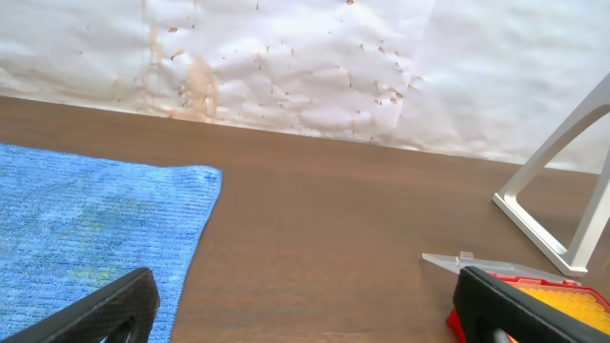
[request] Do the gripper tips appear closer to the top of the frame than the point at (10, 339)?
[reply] yes
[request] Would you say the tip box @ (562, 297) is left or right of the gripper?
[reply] right
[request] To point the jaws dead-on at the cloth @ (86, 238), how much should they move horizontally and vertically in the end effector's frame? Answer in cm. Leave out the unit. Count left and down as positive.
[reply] +22.6, +12.4
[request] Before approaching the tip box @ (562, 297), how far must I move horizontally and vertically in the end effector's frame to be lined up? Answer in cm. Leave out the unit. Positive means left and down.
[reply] -22.4, +14.4
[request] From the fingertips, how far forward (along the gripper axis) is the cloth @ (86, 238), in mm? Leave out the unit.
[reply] 162
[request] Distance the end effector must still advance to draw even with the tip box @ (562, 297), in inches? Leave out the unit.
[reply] 5.3
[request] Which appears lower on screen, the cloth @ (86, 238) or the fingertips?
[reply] the fingertips
